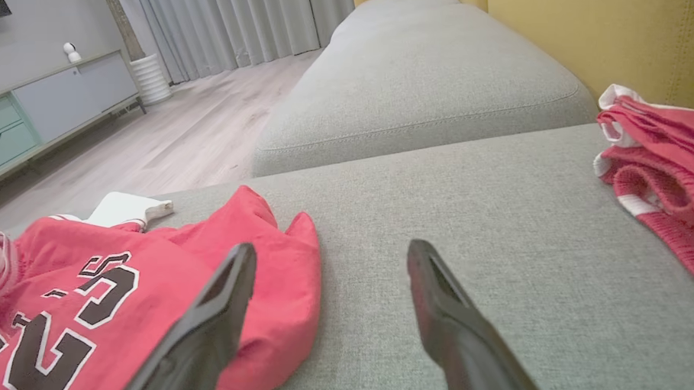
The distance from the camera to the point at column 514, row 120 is 22.1 inches.
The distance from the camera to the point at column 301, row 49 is 147.8 inches.
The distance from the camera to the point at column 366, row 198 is 12.7 inches.
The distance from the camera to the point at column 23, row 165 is 77.5 inches.
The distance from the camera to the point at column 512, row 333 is 7.2 inches.
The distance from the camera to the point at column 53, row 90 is 86.4 inches.
